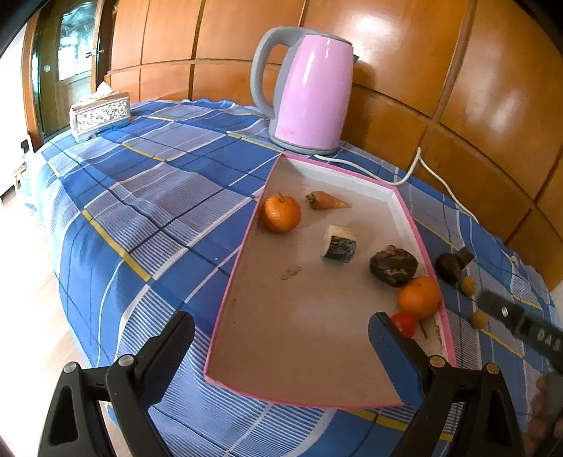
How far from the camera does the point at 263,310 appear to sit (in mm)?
161

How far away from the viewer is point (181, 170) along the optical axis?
0.30m

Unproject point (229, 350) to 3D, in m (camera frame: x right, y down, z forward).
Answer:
(-0.035, 0.081, 0.133)

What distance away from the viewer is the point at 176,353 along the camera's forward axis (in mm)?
77

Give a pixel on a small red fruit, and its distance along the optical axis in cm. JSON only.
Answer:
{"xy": [404, 322], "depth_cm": 14.8}

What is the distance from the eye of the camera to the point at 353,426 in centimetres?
10.5

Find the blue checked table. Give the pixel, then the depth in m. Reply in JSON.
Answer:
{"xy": [142, 198], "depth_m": 0.233}

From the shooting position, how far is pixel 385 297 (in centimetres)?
18.9

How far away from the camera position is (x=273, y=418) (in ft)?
0.36

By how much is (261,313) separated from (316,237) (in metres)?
0.10

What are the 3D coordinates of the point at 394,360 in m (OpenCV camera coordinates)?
(0.047, 0.053, 0.072)

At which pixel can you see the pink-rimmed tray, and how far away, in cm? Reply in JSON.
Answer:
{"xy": [228, 299], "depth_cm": 14.0}

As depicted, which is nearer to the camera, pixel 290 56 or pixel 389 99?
pixel 290 56

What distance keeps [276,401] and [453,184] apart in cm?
59.5

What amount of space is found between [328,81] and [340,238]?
0.958ft

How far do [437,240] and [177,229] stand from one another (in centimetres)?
37.1

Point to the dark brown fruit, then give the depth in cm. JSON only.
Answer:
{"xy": [393, 265], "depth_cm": 17.9}

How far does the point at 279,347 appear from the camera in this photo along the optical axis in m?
0.14

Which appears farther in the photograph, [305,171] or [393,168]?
[393,168]

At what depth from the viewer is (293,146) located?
0.39 m

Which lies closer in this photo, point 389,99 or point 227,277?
point 227,277
